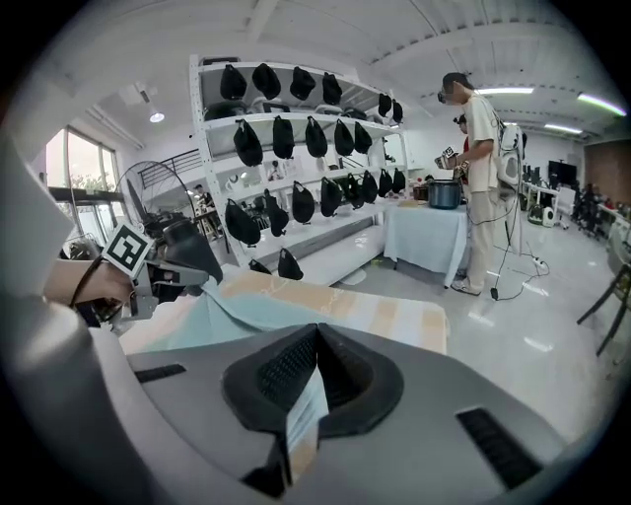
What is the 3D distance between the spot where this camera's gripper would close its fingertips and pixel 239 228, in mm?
749

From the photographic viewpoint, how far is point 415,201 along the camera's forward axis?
1.24 m

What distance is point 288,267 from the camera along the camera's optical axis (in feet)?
3.13

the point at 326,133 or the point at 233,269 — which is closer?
the point at 233,269

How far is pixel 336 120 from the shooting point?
2.988 ft

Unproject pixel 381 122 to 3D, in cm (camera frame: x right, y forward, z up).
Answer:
(73.2, 133.7, 148.5)

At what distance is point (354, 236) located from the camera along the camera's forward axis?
2.08 m

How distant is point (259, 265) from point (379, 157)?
7.139 feet

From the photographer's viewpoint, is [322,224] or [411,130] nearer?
[322,224]

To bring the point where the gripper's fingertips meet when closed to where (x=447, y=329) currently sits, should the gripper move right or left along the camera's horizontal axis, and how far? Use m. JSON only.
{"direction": "right", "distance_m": 0.187}

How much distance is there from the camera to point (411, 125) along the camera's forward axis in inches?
133.21

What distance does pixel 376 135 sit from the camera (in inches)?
56.53

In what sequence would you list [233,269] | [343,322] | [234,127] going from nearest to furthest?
1. [343,322]
2. [233,269]
3. [234,127]

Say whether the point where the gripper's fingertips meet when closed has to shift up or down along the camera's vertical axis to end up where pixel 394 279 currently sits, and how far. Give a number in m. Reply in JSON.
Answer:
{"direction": "down", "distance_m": 0.230}

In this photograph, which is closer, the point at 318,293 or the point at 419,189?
the point at 318,293

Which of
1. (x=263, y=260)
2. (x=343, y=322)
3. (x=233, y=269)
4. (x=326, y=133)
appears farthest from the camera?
(x=326, y=133)

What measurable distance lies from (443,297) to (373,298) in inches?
48.24

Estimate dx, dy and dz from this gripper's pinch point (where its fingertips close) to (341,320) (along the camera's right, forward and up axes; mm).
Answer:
(44, 113, -57)

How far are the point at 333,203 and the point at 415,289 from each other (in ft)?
3.33

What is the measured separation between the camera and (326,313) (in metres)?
0.24

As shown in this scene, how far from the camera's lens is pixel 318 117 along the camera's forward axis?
0.83m

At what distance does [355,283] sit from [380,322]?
1.25 m

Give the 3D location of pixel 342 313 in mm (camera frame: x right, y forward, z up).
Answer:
(40, 233, -104)

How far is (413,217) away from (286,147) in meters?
1.07

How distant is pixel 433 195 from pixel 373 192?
50.5 centimetres

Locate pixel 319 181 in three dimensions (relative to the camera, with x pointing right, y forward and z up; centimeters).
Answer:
(1.3, 100.1, 48.6)

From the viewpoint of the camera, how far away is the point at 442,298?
3.196 ft
